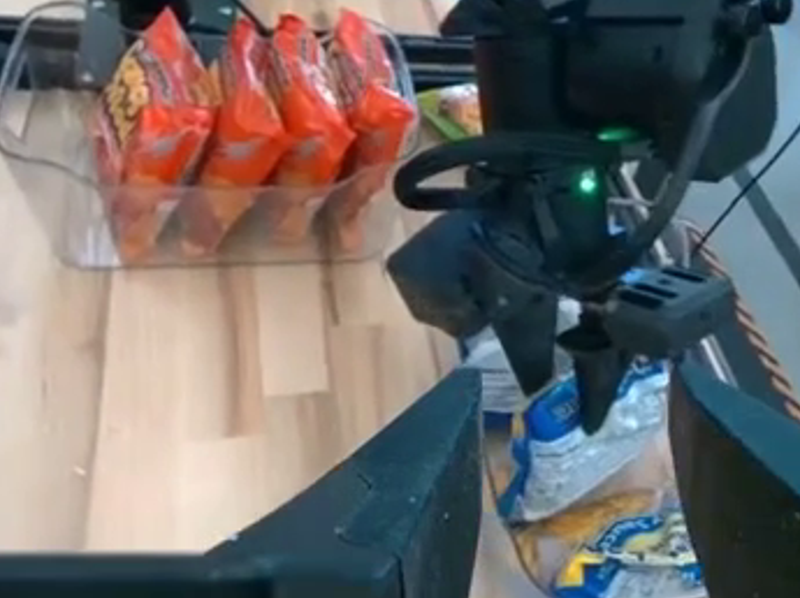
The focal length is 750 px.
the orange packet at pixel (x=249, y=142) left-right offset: Left by 184 millimeters
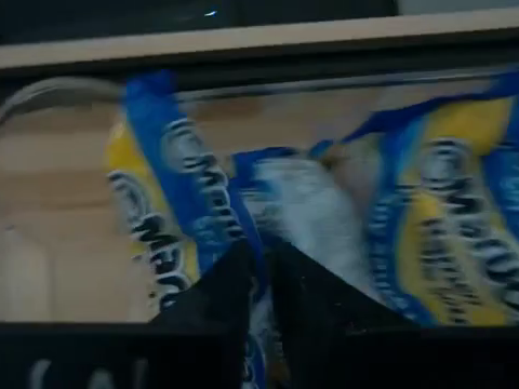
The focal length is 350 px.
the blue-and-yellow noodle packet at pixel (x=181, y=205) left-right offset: Left by 30 millimeters
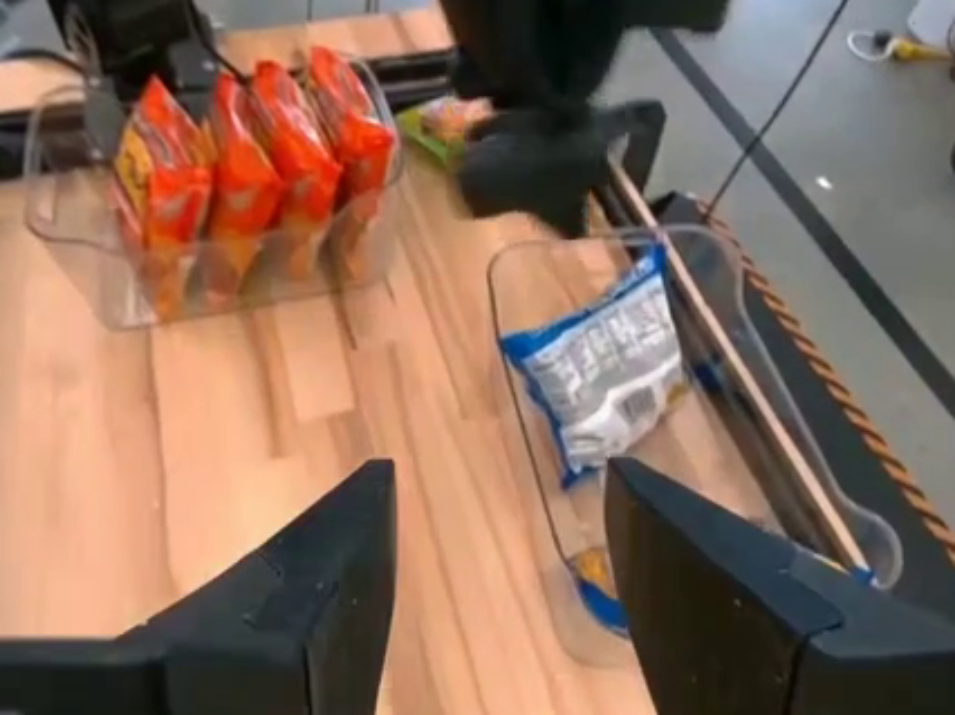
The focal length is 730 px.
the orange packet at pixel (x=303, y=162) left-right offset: Left by 108 millimeters
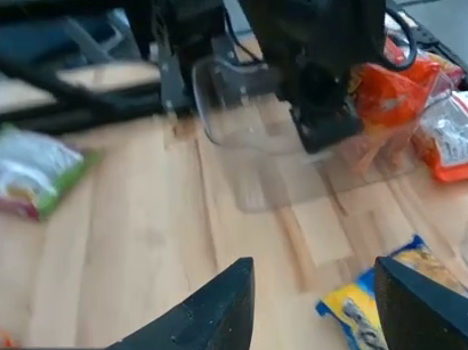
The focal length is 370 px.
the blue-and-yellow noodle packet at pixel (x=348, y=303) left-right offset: Right by 42 millimeters
